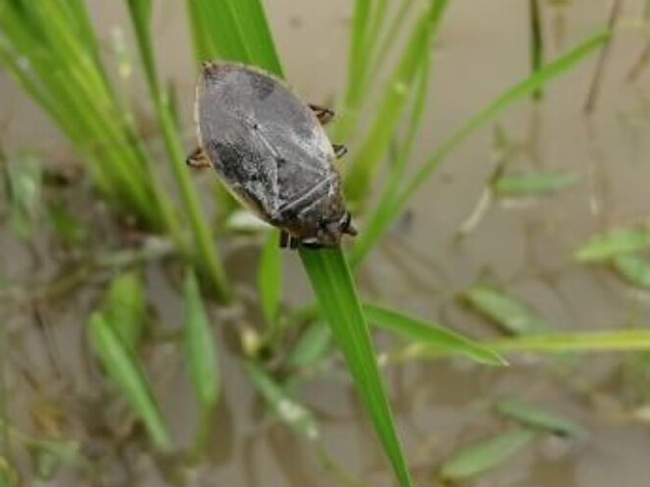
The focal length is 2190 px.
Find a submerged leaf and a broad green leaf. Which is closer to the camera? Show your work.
Submerged leaf: pixel (129, 378), depth ~ 28.1 cm
Broad green leaf: pixel (356, 348), depth ~ 21.4 cm
Compare the depths: 21.4 < 28.1
Closer: broad green leaf
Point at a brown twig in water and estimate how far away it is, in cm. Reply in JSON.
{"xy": [613, 20], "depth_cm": 30.2}
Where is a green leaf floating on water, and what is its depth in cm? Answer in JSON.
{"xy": [485, 455], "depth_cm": 28.6}
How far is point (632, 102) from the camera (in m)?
0.31
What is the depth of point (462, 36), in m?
0.31
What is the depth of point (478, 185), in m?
0.30
